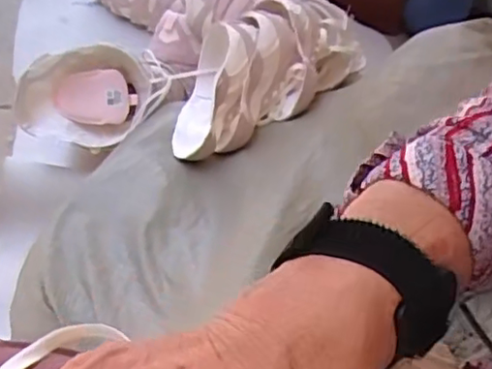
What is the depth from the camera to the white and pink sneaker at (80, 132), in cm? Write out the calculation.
Edges: (16, 90), (169, 90)
Actual size parallel to the image plane ~ 23.4 cm
Size in pixels = 169 - 16 = 153 px
Focal length ~ 610 px
Distance = focal length * actual size / size in pixels = 610 * 23.4 / 153 = 93.3 cm
